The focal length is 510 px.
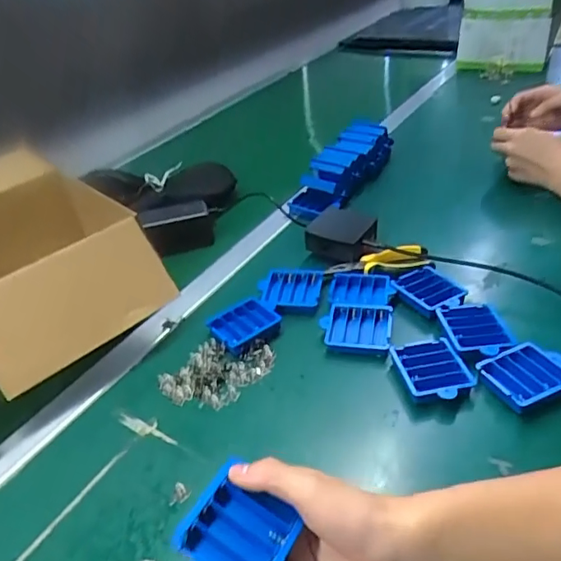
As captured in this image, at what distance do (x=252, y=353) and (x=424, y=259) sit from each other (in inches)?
9.96

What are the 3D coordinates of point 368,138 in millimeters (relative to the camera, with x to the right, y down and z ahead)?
(150, -241, 862)

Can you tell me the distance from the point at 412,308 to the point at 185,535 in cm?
36.9

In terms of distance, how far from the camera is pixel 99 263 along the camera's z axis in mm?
545

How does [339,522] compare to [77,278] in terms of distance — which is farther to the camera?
[77,278]

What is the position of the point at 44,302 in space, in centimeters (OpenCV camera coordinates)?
(-24.4, 2.2, 52.8)

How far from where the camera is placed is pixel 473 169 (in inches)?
45.17

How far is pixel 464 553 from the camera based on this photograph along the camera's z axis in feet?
1.063

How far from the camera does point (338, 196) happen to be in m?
0.809

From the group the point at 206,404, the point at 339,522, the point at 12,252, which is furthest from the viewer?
the point at 12,252

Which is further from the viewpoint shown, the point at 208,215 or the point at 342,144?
the point at 342,144

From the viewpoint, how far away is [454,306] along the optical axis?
56.7 centimetres

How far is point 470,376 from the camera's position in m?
0.495

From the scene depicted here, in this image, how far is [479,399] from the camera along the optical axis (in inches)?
19.31

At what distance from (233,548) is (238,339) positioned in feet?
0.903

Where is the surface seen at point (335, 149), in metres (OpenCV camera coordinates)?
(0.095, -0.226, 0.878)

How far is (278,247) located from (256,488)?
0.403 meters

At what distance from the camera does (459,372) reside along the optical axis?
1.638 feet

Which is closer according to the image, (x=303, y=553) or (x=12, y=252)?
(x=303, y=553)

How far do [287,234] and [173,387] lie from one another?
0.259m

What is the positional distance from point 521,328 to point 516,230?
21.5 cm

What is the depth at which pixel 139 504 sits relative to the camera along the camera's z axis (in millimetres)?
442

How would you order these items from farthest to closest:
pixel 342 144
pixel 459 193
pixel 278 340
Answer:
pixel 459 193 → pixel 342 144 → pixel 278 340
